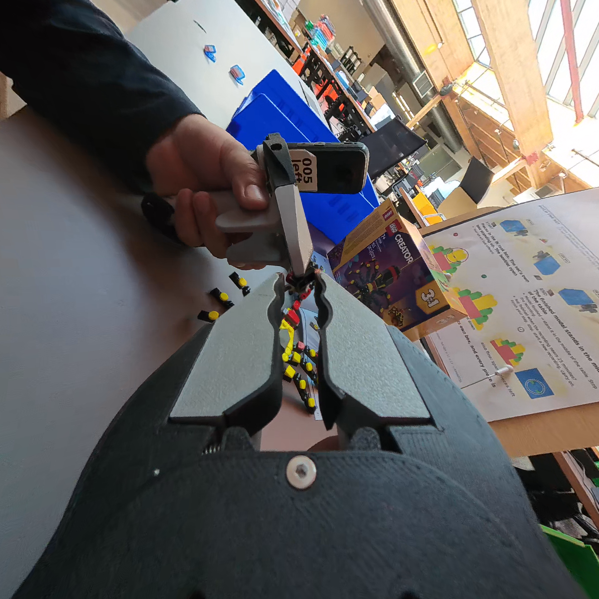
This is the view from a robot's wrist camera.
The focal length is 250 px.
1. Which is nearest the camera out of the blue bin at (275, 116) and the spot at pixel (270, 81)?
the blue bin at (275, 116)
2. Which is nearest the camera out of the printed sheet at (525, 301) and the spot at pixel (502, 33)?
the printed sheet at (525, 301)
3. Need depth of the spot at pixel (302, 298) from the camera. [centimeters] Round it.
approximately 30 cm
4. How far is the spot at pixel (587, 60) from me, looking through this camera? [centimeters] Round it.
approximately 427 cm
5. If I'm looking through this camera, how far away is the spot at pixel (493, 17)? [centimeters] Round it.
approximately 388 cm
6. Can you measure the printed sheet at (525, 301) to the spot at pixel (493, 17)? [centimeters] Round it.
approximately 622 cm
